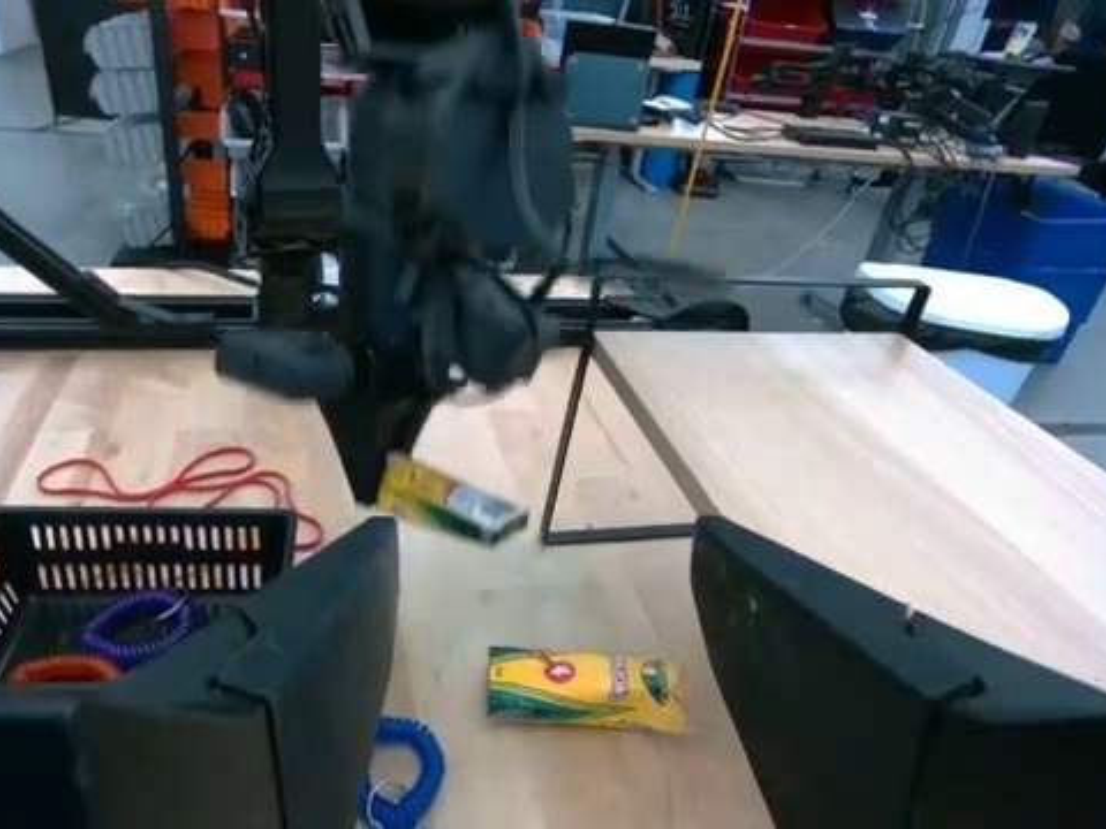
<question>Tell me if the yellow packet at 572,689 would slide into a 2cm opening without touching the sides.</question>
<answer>no</answer>
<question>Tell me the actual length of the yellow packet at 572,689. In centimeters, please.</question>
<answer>9.3cm</answer>
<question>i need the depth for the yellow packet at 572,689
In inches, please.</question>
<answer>13.9in</answer>
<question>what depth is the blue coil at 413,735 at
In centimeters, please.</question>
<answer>34.3cm</answer>
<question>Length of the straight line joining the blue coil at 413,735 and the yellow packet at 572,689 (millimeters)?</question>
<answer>77mm</answer>
